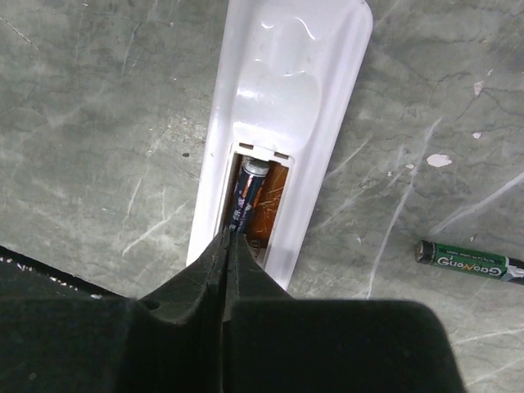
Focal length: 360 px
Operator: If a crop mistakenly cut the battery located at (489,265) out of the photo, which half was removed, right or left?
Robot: right
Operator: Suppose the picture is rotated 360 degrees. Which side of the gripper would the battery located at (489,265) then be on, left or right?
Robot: right
